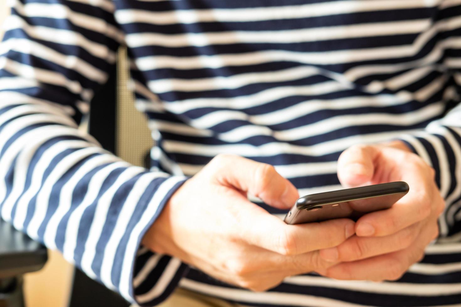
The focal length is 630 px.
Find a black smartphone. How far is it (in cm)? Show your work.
Position in the image: (346, 202)
Opposite edges: (286, 215), (408, 189)
Span in the image = sqrt((408 - 286)**2 + (215 - 189)**2) = 125 px
Real span ~ 8.5 cm
Depth = focal length * real span / span in the image = 630 * 8.5 / 125 = 42.8 cm
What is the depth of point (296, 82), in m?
0.640
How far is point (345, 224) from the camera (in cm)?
47.5
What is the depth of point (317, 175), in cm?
59.4
